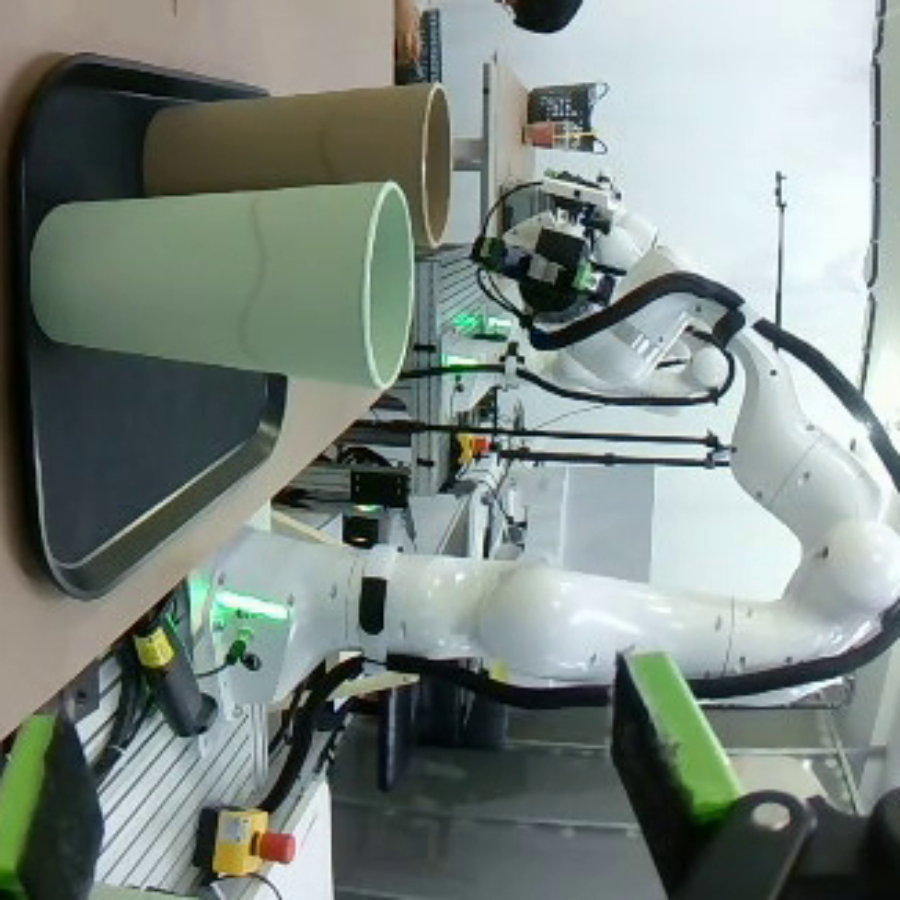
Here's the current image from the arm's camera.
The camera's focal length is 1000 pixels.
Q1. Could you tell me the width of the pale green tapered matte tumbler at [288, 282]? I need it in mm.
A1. 68 millimetres.

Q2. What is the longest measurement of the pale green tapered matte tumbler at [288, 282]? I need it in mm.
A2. 165 millimetres.

